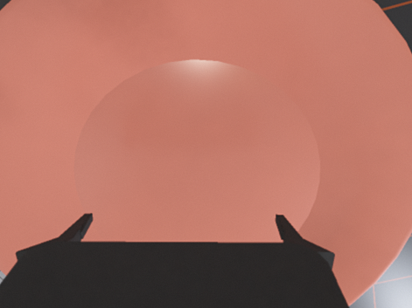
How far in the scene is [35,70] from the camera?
0.554ft

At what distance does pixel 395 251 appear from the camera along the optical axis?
0.206 meters

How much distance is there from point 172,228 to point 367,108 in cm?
13.7

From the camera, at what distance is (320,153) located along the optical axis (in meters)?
0.201

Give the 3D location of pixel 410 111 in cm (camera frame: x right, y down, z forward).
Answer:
(10.5, -2.2, 17.2)

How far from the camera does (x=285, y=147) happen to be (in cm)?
19.9

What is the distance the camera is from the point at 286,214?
0.717ft

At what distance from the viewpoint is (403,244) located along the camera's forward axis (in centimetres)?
20.4

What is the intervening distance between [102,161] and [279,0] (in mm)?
129

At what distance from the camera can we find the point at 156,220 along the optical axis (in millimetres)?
219

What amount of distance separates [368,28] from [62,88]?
153mm

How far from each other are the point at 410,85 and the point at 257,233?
0.408ft

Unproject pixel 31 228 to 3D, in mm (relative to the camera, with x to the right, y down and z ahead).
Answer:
(-106, 45, 208)

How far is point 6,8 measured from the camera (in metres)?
0.149

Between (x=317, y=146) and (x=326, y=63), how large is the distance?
0.164 feet

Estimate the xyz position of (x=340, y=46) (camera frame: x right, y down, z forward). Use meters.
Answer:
(0.066, -0.052, 0.164)

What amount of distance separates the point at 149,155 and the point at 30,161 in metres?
0.067

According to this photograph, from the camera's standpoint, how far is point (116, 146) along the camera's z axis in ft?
0.650
